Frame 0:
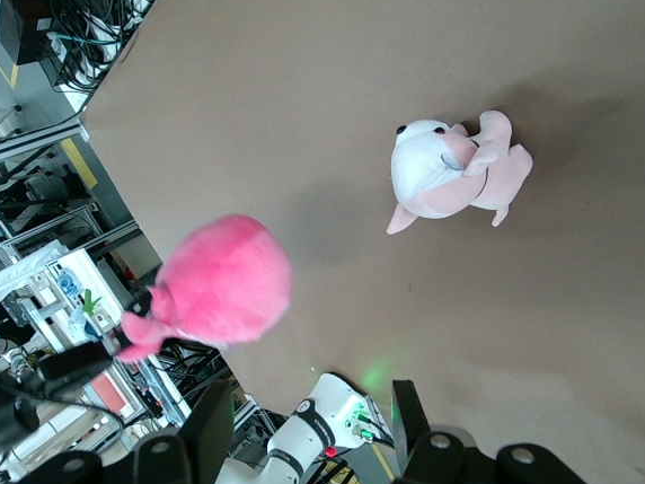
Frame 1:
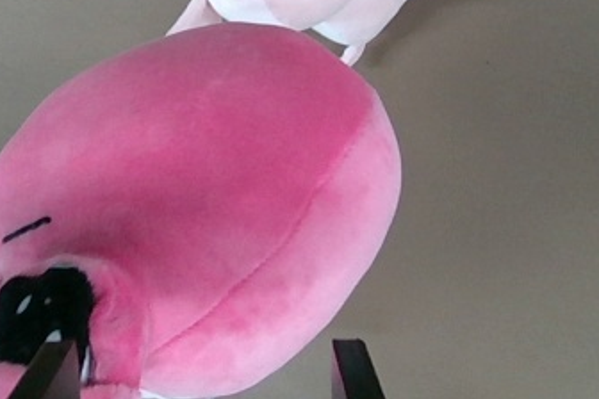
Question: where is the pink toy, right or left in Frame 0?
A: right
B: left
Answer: A

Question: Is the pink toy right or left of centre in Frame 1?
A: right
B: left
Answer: B

